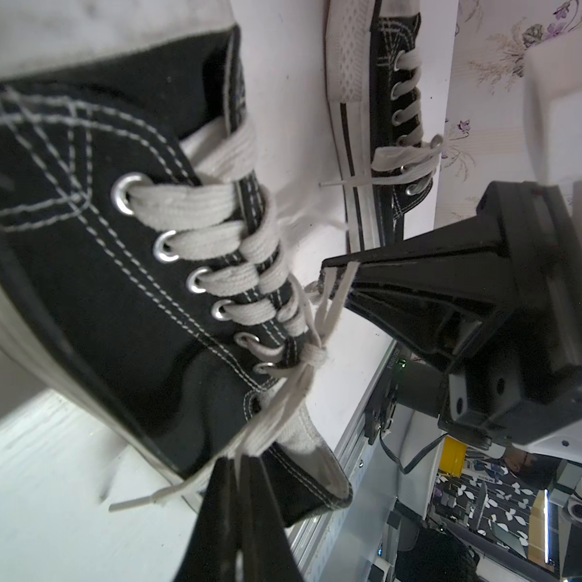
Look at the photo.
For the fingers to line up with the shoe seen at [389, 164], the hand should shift 88 mm to the right.
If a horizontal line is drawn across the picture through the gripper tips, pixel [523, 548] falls below it.
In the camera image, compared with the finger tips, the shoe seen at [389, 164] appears higher.
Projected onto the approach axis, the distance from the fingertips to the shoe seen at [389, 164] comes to 143 mm.
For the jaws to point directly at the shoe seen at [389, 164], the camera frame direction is up.
